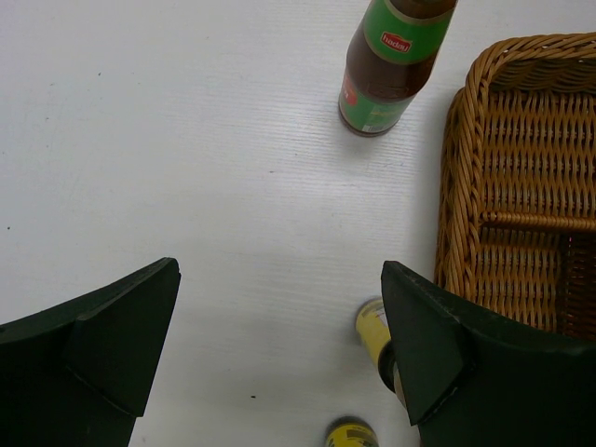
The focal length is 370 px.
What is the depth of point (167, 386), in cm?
32.2
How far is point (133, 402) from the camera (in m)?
0.11
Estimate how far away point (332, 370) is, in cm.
31.1
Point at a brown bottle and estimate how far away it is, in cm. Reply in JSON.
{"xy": [398, 37], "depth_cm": 16.8}
